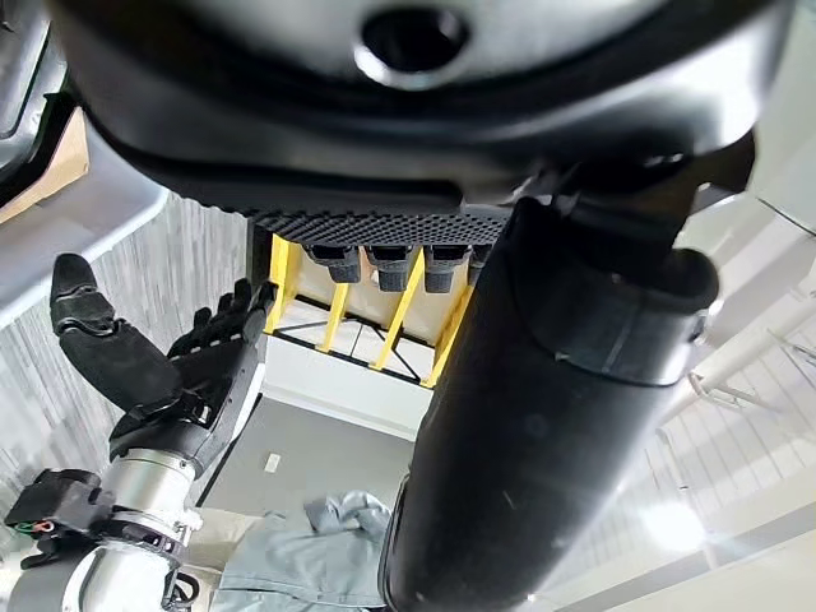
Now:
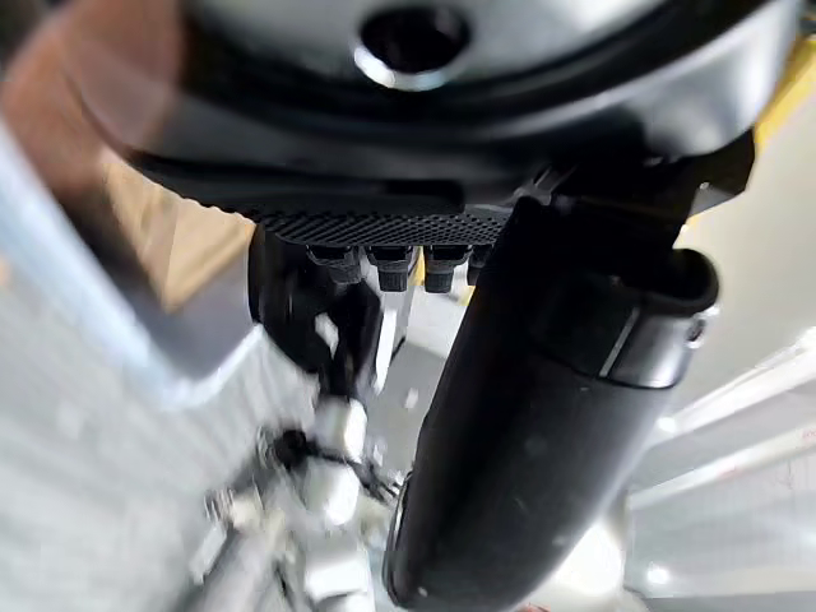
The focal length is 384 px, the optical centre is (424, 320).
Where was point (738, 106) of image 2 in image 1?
on the gripper
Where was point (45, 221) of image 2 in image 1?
out of view
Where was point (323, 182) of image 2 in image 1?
on the gripper
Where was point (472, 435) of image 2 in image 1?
on the gripper
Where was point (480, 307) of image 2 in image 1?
on the gripper
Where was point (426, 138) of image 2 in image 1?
on the gripper
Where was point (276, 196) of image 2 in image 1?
on the gripper
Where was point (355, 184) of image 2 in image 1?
on the gripper
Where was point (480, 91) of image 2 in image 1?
on the gripper
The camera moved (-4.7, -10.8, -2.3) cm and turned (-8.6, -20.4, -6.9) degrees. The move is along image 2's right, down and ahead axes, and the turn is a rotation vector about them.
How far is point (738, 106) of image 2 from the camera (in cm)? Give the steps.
Match in image 1: it moves with the camera, so can't triangulate
Depth ≈ 4.3 cm
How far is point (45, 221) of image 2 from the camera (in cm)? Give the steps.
Match in image 1: out of view, so can't triangulate
Depth ≈ 23.3 cm
